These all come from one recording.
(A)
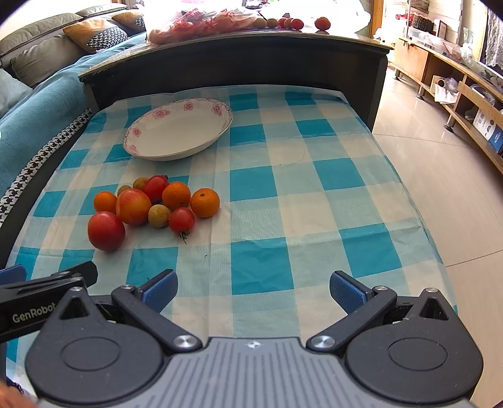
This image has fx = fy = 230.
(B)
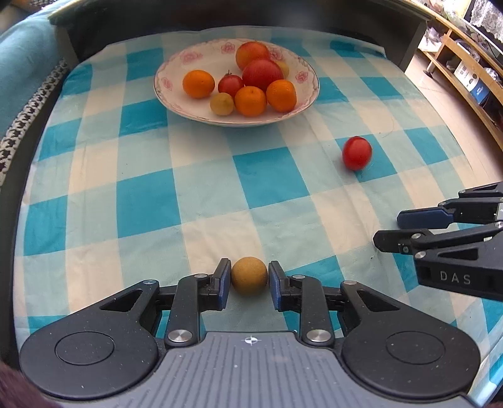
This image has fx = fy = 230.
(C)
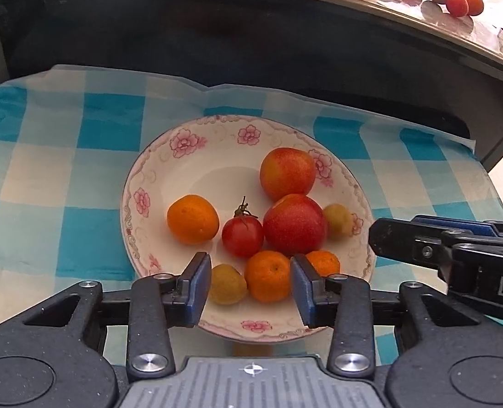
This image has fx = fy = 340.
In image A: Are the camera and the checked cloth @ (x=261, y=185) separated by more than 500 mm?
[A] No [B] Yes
[A]
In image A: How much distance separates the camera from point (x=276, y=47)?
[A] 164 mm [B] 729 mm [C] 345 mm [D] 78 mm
[C]
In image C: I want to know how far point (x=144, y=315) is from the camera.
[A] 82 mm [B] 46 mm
[A]
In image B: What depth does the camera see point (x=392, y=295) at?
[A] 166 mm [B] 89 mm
[A]
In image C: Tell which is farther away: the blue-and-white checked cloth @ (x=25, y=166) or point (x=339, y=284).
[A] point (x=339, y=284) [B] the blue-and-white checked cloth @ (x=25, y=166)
[B]
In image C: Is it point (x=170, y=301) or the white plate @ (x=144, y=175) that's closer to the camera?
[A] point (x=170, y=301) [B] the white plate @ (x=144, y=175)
[A]
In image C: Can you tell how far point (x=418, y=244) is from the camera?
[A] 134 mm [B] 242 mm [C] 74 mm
[A]
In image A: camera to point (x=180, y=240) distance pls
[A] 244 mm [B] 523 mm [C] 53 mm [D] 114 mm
[A]
